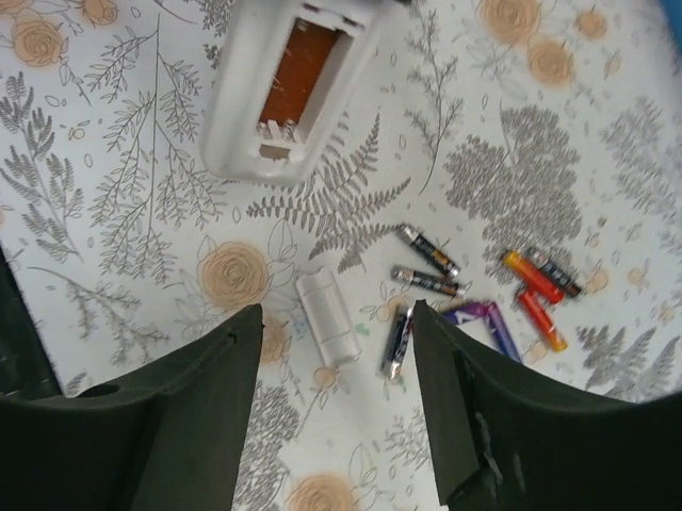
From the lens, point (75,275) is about 23.7 centimeters away.
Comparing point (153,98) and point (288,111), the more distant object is point (153,98).
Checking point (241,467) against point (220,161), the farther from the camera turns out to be point (241,467).
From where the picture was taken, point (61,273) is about 23.7 centimeters away.
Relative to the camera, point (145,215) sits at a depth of 24.1 centimeters.
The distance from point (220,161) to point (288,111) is 3.3 centimeters.
